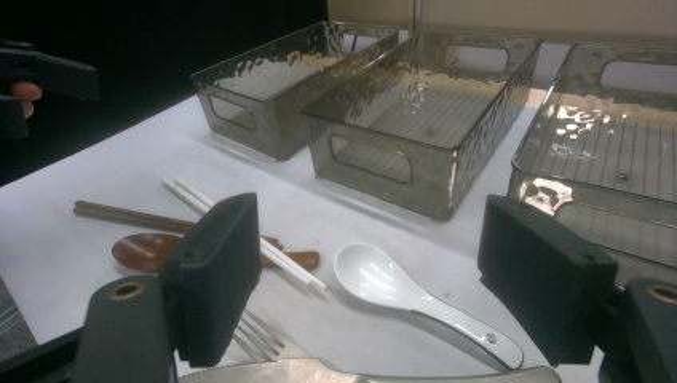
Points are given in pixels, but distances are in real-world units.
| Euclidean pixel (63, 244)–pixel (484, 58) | 20.6 inches |
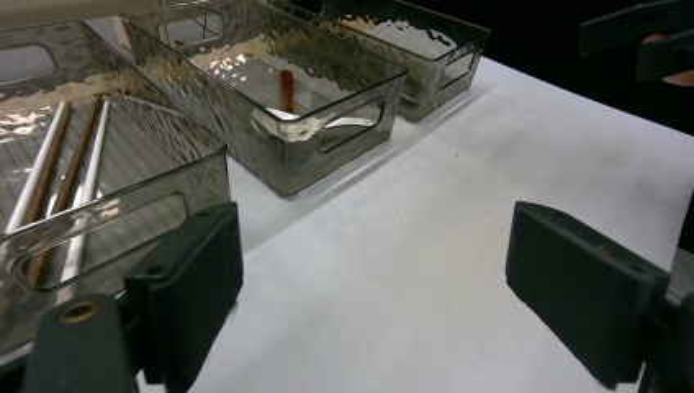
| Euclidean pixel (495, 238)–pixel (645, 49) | 6.3 inches |
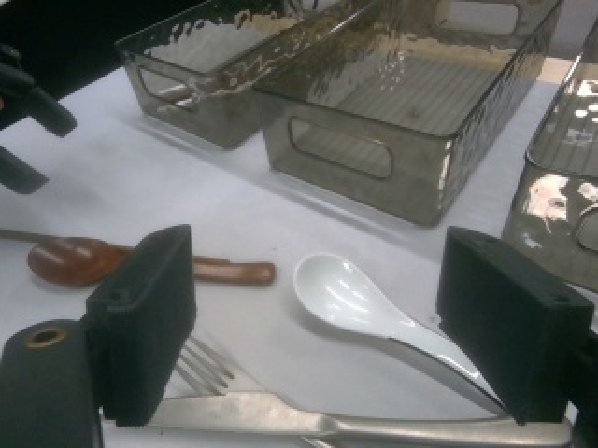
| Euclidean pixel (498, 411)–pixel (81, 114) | 19.4 inches |
